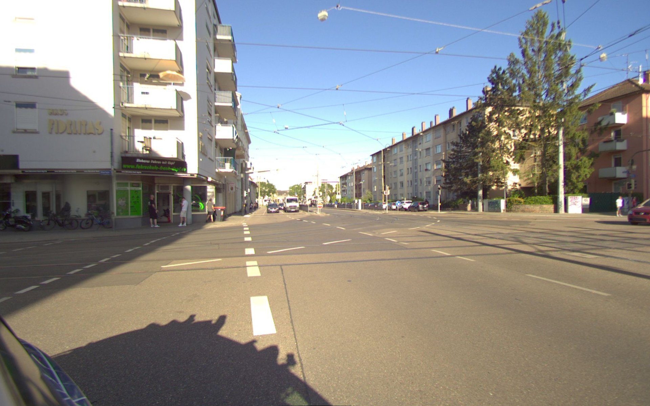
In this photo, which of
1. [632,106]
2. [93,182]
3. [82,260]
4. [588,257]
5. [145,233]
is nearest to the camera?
[588,257]

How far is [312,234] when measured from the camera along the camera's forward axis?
14106 mm

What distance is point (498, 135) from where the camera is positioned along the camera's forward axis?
39.4 meters

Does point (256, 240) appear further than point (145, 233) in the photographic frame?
No

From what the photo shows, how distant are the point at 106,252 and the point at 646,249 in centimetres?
1422

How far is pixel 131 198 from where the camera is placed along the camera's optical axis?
20.1 metres

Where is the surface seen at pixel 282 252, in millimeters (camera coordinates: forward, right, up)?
(9182, -1010, -1348)

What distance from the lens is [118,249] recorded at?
10.2m

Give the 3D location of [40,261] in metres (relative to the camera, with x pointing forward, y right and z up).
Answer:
(8.39, -6.94, -1.44)

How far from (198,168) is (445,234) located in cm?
1641

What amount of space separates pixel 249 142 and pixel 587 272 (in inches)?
2991

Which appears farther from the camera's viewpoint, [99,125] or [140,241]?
[99,125]

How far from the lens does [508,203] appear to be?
3633 cm

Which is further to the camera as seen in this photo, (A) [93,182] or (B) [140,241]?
(A) [93,182]

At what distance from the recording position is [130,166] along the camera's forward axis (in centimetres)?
1905

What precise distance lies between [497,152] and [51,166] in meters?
41.1

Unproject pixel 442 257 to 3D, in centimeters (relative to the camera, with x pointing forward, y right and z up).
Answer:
(771, 279, -125)

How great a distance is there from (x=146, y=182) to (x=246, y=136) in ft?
162

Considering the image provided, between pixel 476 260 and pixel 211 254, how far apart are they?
6546 mm

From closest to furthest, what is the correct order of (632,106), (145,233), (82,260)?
(82,260), (145,233), (632,106)

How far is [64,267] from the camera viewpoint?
749 centimetres

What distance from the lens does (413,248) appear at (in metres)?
9.32

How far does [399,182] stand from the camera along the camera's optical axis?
78.8 metres
